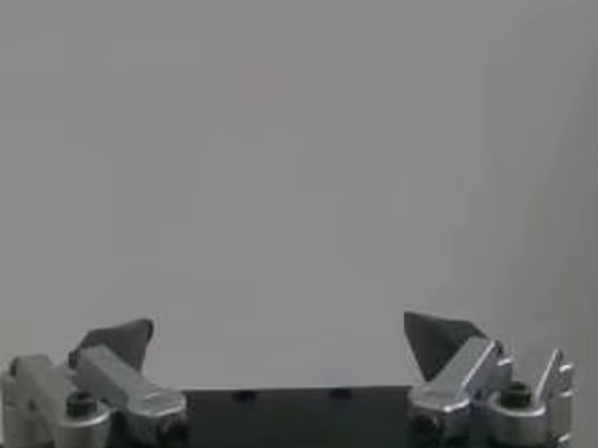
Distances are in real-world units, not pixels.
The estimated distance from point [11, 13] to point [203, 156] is 8.3 in.
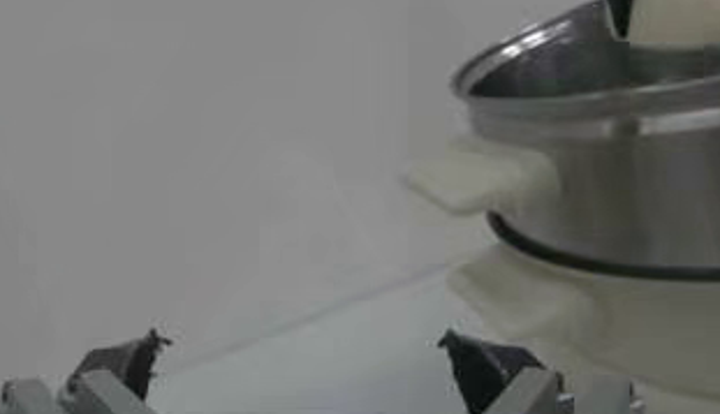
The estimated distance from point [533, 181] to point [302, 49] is 15.2 in.
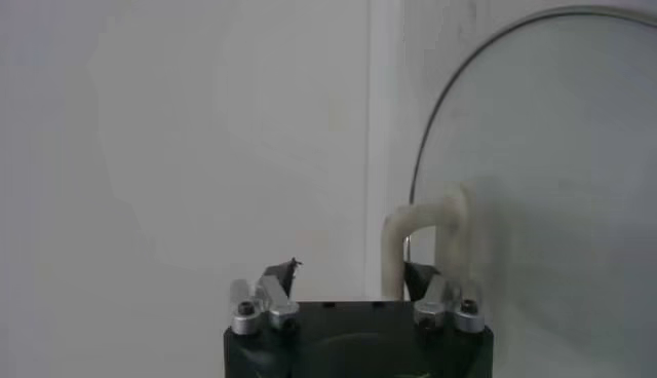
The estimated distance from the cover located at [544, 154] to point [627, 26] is 2.3 in.
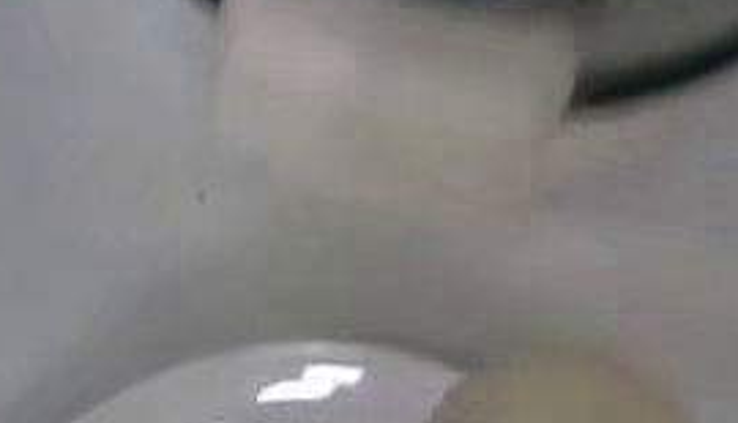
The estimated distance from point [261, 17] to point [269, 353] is 7.4 in.
